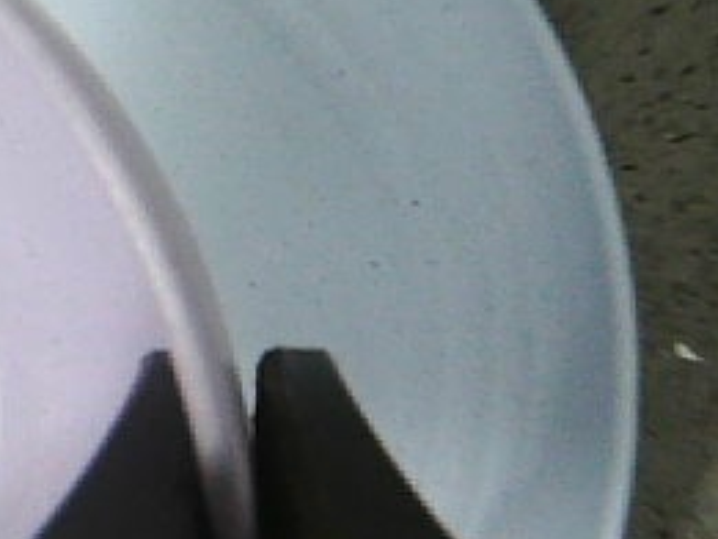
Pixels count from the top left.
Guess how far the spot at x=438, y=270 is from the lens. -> Roughly 22.4 centimetres from the viewpoint.
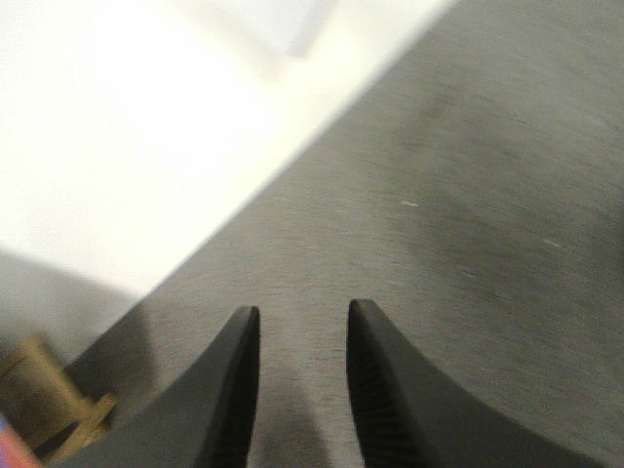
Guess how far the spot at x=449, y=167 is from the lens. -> Roughly 44.1 centimetres from the viewpoint.
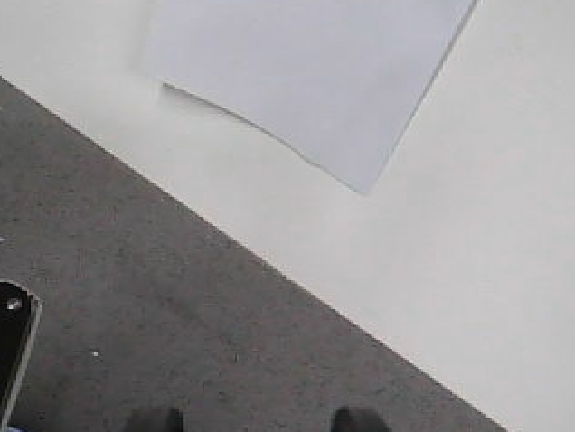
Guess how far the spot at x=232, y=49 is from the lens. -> Roughly 68.2 centimetres from the viewpoint.
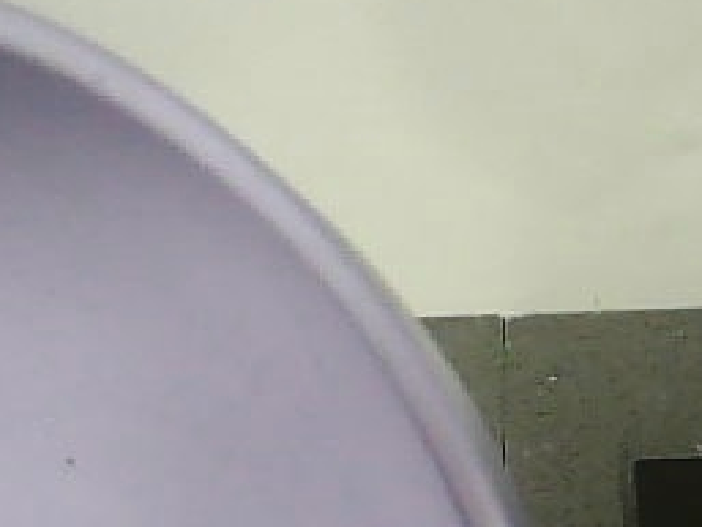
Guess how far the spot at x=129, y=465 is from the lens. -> Roughly 15.8 centimetres from the viewpoint.
